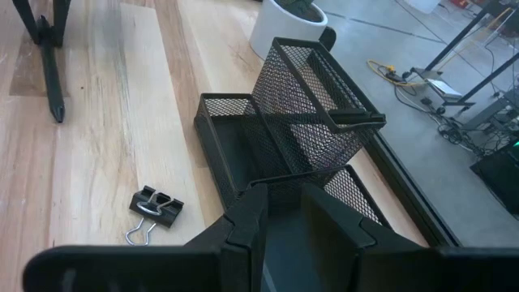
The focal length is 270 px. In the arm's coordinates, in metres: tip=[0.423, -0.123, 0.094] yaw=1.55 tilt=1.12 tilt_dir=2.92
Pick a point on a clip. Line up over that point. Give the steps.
Clip: pixel (156, 206)
Going straight down, the gripper lands at: (215, 267)
Gap right in the picture ≈ -0.049 m
Gap up in the picture ≈ 0.032 m
Picture right, in the arm's axes = (cos(yaw), sin(yaw)) = (cos(1.55), sin(1.55)) = (0.021, 1.000)
Picture up, in the arm's axes = (-sin(yaw), cos(yaw)) = (-1.000, 0.021)
Move = gap right × picture right + gap up × picture up = -0.049 × (0.021, 1.000) + 0.032 × (-1.000, 0.021) = (-0.033, -0.048) m
Goal = tip + move = (0.423, -0.123) + (-0.033, -0.048) = (0.390, -0.171) m
Distance to move = √((-0.033)² + (-0.048)²) = 0.058 m
Lined up already (within 0.02 m)? 0.058 ≥ 0.02, so no
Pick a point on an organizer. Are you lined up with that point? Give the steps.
Organizer: pixel (300, 122)
Going straight down, the gripper lands at: (215, 267)
Gap right in the picture ≈ 0.037 m
Gap up in the picture ≈ 0.090 m
Picture right, in the arm's axes = (cos(yaw), sin(yaw)) = (cos(1.55), sin(1.55)) = (0.021, 1.000)
Picture up, in the arm's axes = (-sin(yaw), cos(yaw)) = (-1.000, 0.021)
Move = gap right × picture right + gap up × picture up = 0.037 × (0.021, 1.000) + 0.090 × (-1.000, 0.021) = (-0.089, 0.039) m
Goal = tip + move = (0.423, -0.123) + (-0.089, 0.039) = (0.334, -0.084) m
Distance to move = √((-0.089)² + 0.039²) = 0.097 m
Lined up (within 0.02 m)? 0.097 ≥ 0.02, so no
